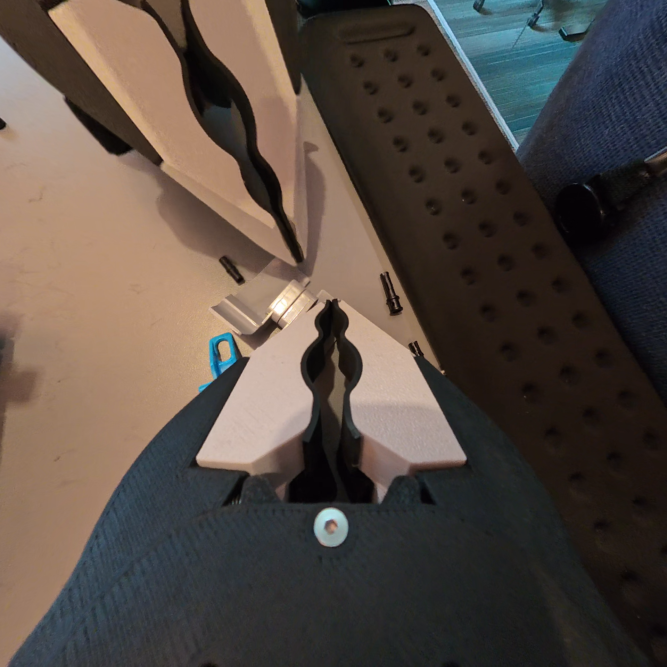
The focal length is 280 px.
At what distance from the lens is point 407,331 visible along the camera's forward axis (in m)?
0.157

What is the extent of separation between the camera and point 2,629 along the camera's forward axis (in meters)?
0.111

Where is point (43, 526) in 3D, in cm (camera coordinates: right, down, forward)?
(-12.4, 8.3, 12.0)

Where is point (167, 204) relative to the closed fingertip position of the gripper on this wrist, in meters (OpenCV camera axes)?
(-0.094, -0.058, 0.007)

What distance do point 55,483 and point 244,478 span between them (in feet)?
0.413

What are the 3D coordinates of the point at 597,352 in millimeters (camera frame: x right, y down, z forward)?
(136, 10, 144)

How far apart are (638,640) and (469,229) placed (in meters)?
0.195

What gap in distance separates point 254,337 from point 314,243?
0.064 m

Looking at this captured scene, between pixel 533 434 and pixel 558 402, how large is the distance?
2.1 centimetres

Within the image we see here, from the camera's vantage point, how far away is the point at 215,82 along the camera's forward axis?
0.112 meters

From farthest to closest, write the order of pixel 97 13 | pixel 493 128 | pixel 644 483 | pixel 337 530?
pixel 493 128 > pixel 644 483 > pixel 97 13 > pixel 337 530

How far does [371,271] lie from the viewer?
6.43 inches

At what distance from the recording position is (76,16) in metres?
0.080

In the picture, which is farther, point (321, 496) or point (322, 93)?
point (322, 93)

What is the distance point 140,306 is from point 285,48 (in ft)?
0.422

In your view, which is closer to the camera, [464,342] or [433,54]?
[464,342]

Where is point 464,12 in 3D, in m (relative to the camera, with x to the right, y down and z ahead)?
(0.862, -2.108, 1.839)

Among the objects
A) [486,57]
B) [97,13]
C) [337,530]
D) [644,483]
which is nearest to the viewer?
[337,530]

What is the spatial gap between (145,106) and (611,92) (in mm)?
199

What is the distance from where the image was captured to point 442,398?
8.0 centimetres

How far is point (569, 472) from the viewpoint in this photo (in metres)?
0.129

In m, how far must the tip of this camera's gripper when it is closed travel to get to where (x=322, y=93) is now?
0.138

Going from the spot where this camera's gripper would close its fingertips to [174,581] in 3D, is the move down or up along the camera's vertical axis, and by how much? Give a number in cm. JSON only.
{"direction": "down", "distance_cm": 5.4}

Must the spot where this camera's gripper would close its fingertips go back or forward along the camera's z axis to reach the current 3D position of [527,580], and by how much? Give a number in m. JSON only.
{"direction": "back", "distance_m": 0.109}

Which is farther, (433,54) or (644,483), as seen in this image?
(433,54)

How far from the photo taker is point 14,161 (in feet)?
0.505

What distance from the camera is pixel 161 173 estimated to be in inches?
6.40
